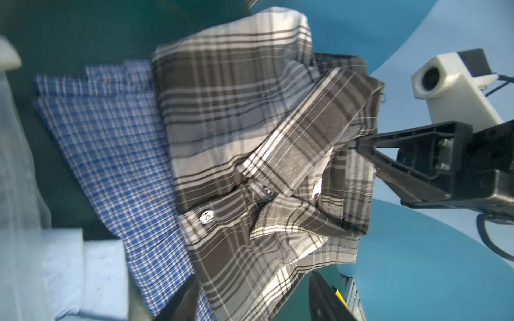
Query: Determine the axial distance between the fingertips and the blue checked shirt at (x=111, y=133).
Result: 7.7 cm
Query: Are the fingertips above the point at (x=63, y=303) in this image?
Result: yes
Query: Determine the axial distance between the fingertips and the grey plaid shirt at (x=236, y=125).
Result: 8.7 cm
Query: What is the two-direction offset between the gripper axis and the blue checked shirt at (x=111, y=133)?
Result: left 11.5 cm, up 4.3 cm
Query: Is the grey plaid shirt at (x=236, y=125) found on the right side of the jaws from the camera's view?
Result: no
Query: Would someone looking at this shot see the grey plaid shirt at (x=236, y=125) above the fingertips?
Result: yes
